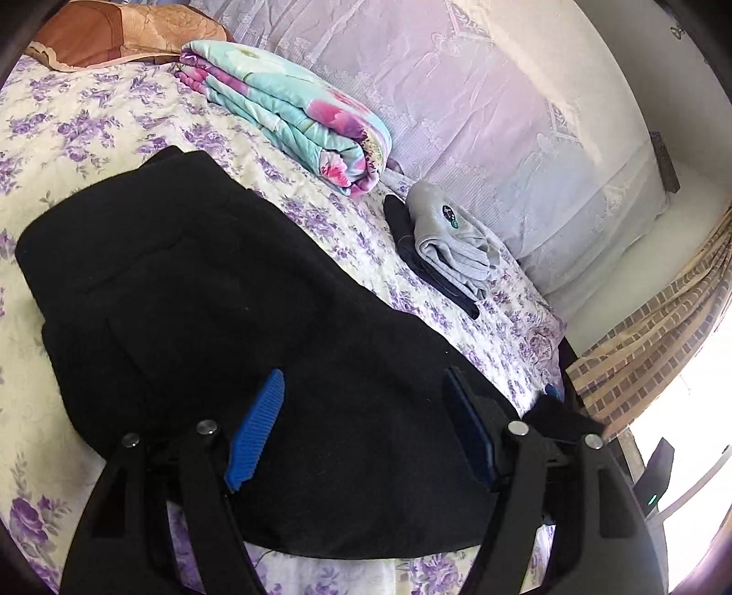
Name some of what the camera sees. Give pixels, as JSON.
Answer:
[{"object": "brown pillow", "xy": [105, 36]}, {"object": "floral bedsheet", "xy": [92, 123]}, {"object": "black pants", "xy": [219, 311]}]

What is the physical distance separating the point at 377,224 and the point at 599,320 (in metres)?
1.13

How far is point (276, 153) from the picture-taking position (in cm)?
33.6

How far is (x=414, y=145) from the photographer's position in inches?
28.52

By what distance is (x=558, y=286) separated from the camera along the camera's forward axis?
0.95 m

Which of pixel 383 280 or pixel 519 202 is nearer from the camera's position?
pixel 383 280

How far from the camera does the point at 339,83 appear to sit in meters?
0.61

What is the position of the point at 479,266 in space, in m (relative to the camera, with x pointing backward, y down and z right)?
(-0.508, -0.068, 0.227)

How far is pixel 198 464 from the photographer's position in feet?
0.18

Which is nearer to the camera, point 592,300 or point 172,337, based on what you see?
point 172,337

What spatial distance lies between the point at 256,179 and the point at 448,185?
27.12 inches

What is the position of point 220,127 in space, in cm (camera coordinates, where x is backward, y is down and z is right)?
(-27.5, -22.1, -18.0)

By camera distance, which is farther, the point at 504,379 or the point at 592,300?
the point at 592,300

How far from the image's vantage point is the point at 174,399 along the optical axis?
89 mm

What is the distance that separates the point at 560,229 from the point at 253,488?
1077mm

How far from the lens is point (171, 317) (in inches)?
3.98

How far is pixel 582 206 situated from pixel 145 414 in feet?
3.83

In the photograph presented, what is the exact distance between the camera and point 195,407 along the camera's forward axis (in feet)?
0.30
